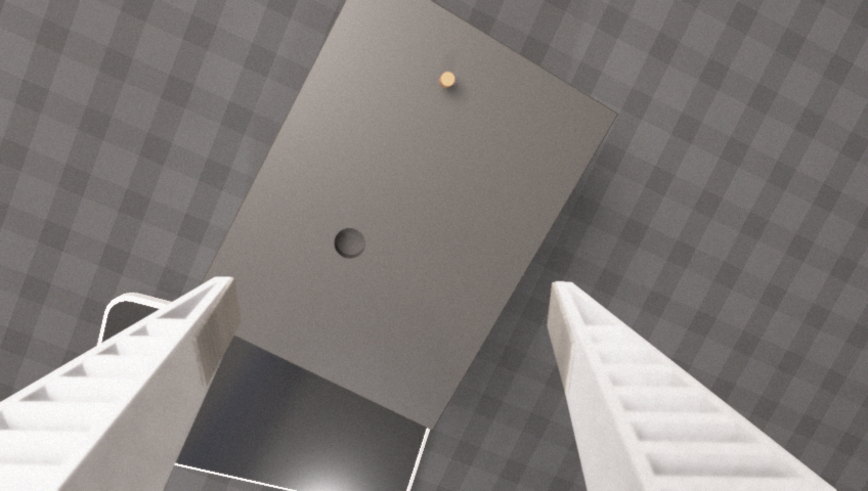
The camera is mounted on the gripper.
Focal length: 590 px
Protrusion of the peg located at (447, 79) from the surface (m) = 0.008
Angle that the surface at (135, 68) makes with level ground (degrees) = 0
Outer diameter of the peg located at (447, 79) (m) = 0.004
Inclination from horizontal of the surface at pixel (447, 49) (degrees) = 0
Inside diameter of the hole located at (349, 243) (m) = 0.010
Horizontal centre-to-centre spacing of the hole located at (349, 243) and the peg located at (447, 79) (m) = 0.061
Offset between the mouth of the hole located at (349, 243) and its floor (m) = 0.007
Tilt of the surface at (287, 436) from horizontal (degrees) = 0
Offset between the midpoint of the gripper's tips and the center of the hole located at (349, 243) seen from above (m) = 0.014
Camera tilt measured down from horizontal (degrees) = 79
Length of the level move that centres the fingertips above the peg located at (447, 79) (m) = 0.056
